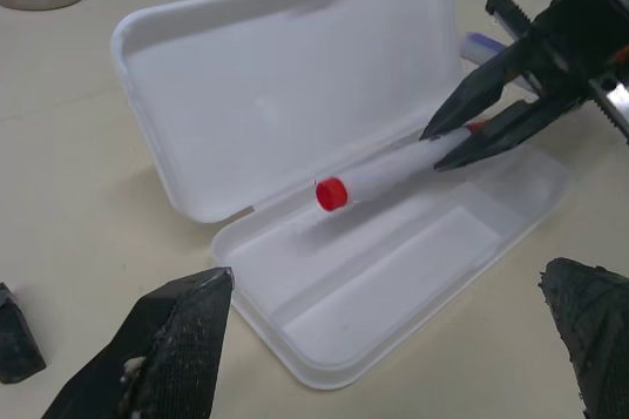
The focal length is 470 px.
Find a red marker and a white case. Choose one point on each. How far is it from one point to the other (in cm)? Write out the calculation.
Red marker: at (362, 182), depth ≈ 21.6 cm
White case: at (265, 88), depth ≈ 21.4 cm
Offset in the image plane ≈ 6.2 cm
Depth offset = 21.6 - 21.4 = 0.2 cm
Distance = √(offset in the image plane² + depth offset²) = √(6.2² + 0.2²) = 6.2 cm
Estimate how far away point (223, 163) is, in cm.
20.9
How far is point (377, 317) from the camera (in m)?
0.21
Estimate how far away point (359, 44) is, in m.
0.24
